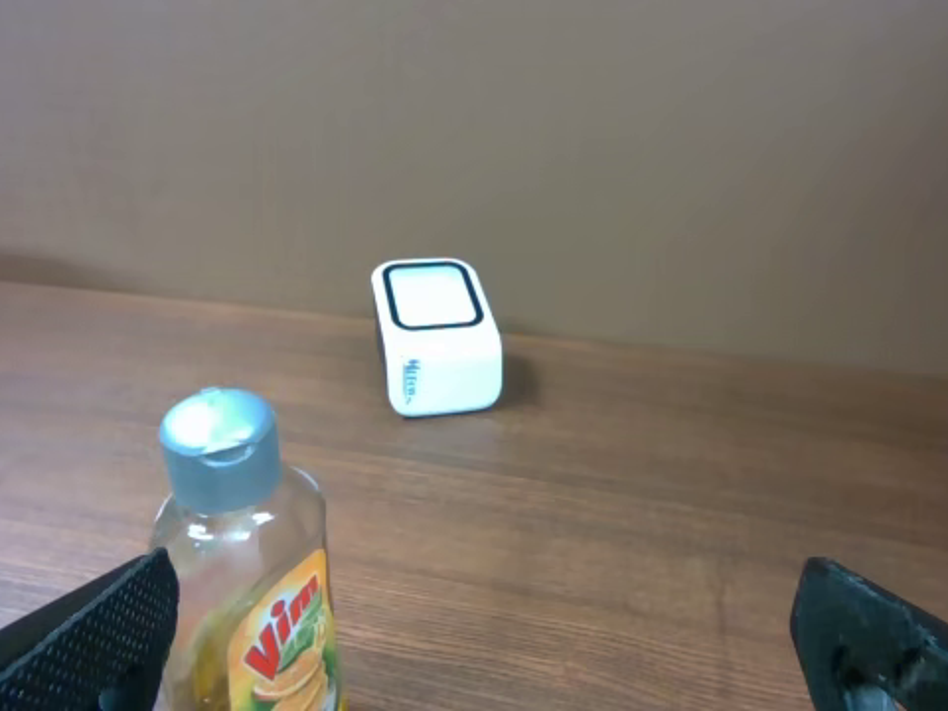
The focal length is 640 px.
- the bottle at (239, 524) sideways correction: 72 mm left
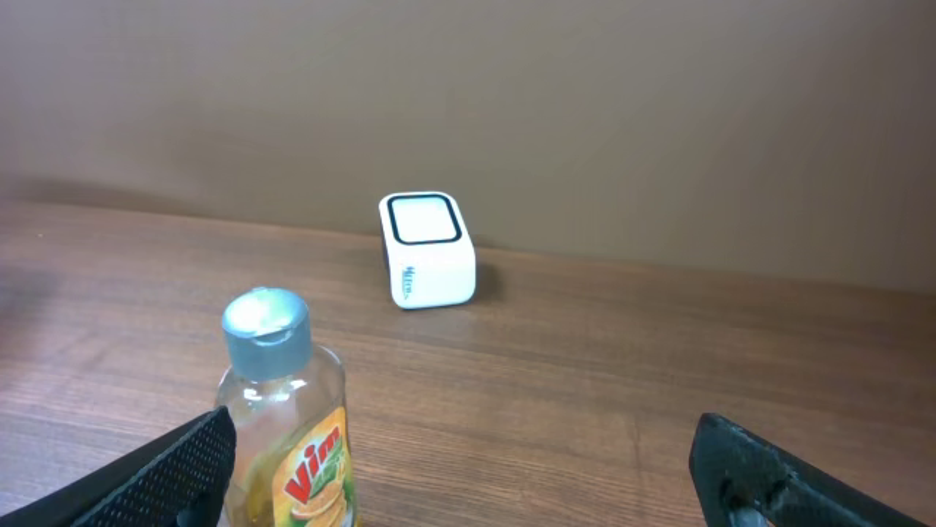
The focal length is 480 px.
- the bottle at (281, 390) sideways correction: 72 mm left
